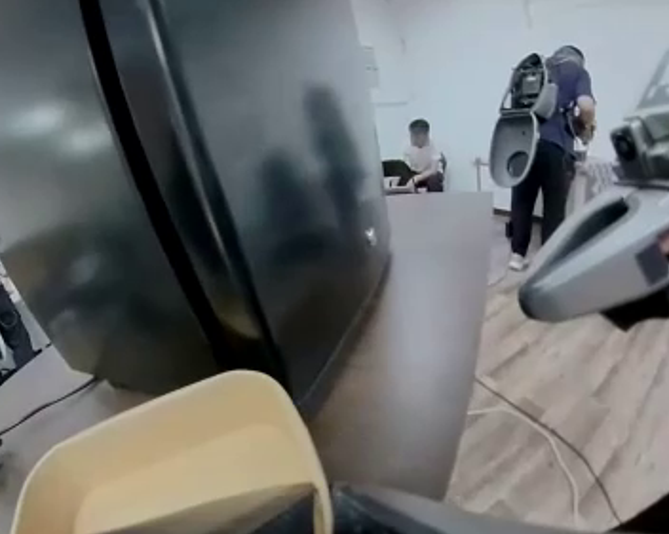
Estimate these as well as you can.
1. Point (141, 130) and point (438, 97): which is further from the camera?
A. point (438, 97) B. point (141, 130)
A
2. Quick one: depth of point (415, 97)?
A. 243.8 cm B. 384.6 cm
B
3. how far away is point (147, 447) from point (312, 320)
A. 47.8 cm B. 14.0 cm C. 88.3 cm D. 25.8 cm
B
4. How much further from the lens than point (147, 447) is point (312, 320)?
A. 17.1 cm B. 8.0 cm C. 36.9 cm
B
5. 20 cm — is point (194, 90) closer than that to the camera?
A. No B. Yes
B
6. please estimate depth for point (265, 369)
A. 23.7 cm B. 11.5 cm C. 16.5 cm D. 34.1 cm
C
